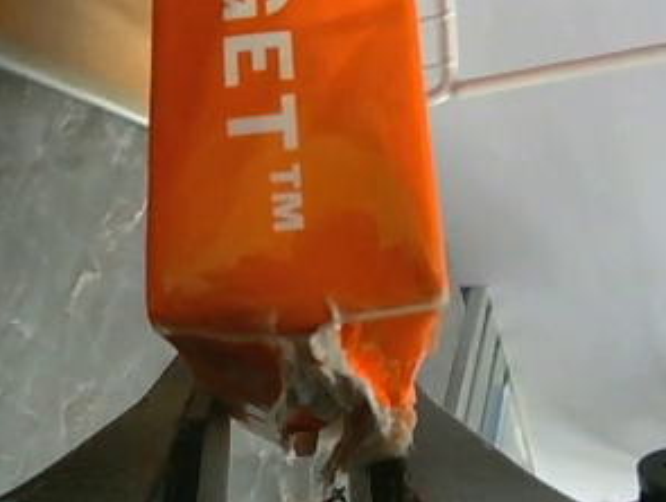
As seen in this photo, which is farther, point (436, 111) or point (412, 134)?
point (436, 111)

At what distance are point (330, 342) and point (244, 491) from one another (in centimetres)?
20.8

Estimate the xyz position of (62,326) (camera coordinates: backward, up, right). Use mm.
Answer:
(-198, -17, -61)

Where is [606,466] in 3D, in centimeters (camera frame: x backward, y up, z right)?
(-66.4, -16.0, 20.2)

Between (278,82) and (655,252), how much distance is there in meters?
0.510

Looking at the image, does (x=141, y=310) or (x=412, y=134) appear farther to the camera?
(x=141, y=310)

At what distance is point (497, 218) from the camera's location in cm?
55.3

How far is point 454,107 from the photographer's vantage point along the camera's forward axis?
0.511 meters

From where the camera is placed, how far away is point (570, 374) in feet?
2.027

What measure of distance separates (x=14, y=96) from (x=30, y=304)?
0.149 feet

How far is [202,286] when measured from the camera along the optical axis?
0.074 meters

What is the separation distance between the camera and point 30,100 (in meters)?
0.194

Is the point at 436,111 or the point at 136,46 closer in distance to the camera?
the point at 136,46

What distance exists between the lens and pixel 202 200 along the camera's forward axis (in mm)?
75

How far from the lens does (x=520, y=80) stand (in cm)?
21.5

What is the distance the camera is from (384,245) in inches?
2.89

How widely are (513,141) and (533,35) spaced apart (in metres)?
0.067

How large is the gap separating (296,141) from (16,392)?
130 mm

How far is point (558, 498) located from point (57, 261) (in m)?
0.146

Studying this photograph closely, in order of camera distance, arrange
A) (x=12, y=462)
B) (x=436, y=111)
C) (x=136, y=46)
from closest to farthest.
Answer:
1. (x=12, y=462)
2. (x=136, y=46)
3. (x=436, y=111)

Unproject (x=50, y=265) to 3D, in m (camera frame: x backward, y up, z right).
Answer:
(-0.195, -0.003, -0.063)

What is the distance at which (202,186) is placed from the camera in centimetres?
7.5

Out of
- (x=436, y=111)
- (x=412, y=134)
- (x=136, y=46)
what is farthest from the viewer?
(x=436, y=111)
